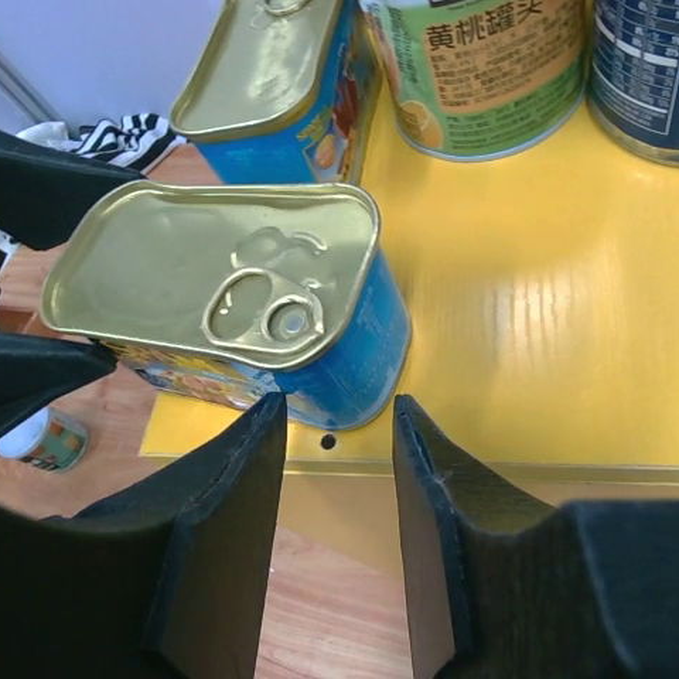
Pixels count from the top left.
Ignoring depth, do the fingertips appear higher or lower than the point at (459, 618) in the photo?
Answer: The fingertips are higher in the photo.
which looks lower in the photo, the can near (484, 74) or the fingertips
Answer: In the photo, the fingertips appear lower than the can near (484, 74).
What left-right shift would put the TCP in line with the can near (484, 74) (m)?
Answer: My estimate is 0.045 m to the right.
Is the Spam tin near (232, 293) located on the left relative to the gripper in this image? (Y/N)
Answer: Y.
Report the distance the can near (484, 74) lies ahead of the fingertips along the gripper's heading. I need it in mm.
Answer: Roughly 93 mm ahead of the tips.
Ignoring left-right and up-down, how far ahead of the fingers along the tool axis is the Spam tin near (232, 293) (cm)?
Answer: Close to 1.7 cm.
